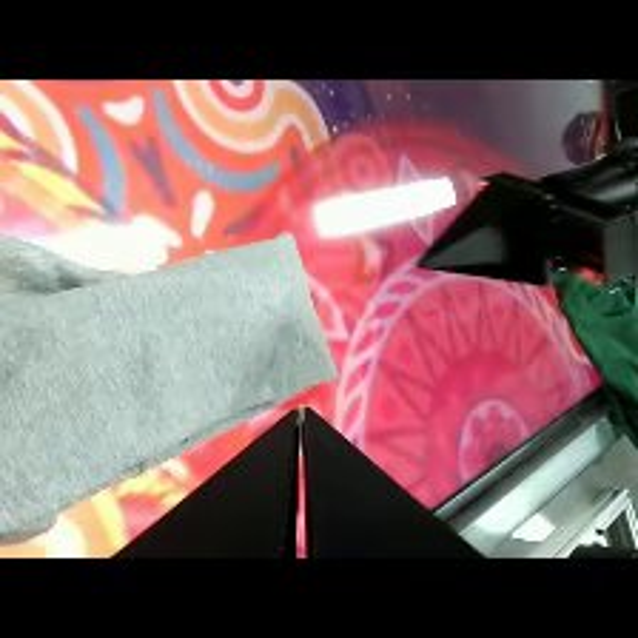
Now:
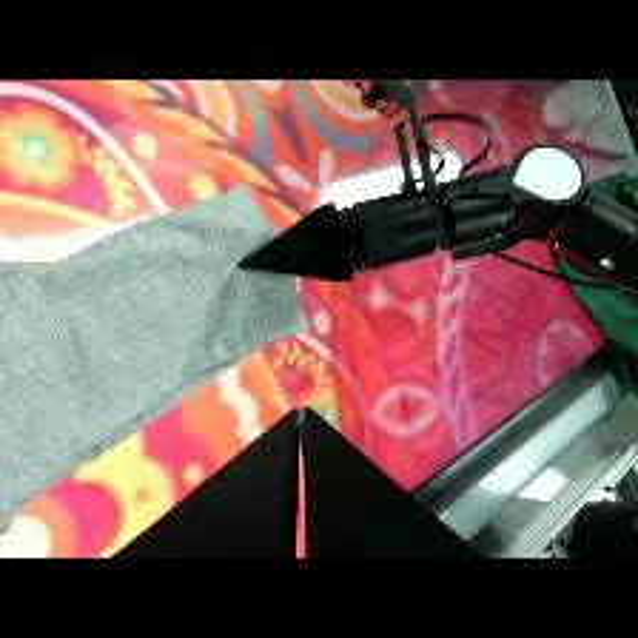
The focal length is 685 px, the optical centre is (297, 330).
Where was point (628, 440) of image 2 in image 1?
[620, 483]
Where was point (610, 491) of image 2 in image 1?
[602, 534]
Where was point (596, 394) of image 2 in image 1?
[591, 436]
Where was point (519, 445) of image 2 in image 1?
[516, 483]
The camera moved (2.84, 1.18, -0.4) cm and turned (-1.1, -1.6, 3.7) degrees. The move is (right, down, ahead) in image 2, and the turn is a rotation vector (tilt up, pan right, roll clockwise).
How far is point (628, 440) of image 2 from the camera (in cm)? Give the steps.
Match in image 1: (620, 483)
Lens distortion: small
Corrected for the turn = (620, 483) rotated by (1.1, 1.6, -3.7) degrees = (651, 449)
Shift in x = 651 − 628 = 23 px
Pixels from centre = 651 − 297 = 354 px
Depth = (focal length × move right − pixels from centre × move ahead) ÷ shift = (685 × 2.84 − 354 × (-0.4)) ÷ 23 = (1945.4 − (-141.6)) ÷ 23 = 2087 ÷ 23 = 90.7 cm
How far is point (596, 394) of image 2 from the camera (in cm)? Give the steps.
Match in image 1: (591, 436)
Lens distortion: small
Corrected for the turn = (591, 436) rotated by (1.1, 1.6, -3.7) degrees = (619, 404)
Shift in x = 619 − 596 = 23 px
Pixels from centre = 619 − 297 = 322 px
Depth = (focal length × move right − pixels from centre × move ahead) ÷ shift = (685 × 2.84 − 322 × (-0.4)) ÷ 23 = (1945.4 − (-128.8)) ÷ 23 = 2074.2 ÷ 23 = 90.2 cm
